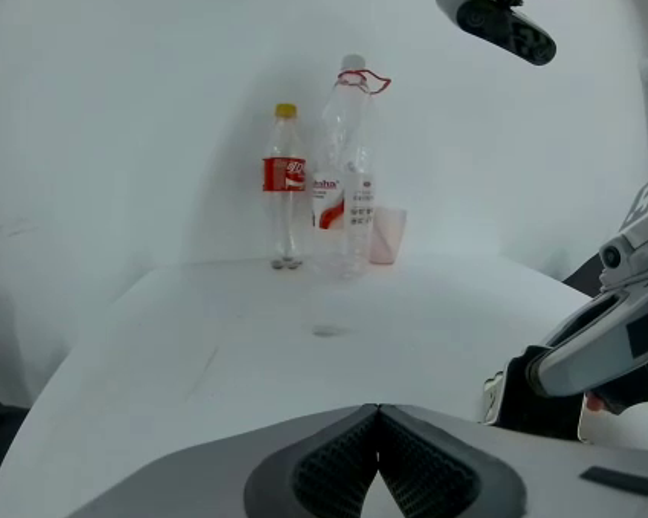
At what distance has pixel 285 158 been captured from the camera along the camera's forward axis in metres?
0.319

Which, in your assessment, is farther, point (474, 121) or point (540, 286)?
point (474, 121)

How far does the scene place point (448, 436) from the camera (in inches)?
2.26

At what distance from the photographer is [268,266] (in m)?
0.379

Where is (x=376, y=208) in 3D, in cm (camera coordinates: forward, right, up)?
(39.5, 8.9, 9.0)

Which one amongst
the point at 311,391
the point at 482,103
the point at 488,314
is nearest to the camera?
the point at 311,391

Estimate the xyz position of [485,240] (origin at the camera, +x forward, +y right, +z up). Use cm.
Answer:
(49.4, 40.1, 5.8)

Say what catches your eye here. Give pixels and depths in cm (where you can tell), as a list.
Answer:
- cola bottle (285, 187): 32.7 cm
- pink cup (388, 233): 39.2 cm
- clear plastic bottle (349, 155)

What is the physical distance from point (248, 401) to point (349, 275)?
0.240m

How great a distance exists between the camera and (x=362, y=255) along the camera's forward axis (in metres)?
0.354

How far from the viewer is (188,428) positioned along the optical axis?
4.57 inches

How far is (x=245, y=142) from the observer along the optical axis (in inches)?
13.58

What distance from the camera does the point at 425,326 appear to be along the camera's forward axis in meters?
0.222

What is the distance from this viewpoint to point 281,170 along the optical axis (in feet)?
1.053

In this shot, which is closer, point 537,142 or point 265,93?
point 265,93

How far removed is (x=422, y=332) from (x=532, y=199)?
60.5cm

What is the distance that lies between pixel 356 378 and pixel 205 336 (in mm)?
147

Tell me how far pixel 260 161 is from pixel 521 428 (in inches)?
16.74
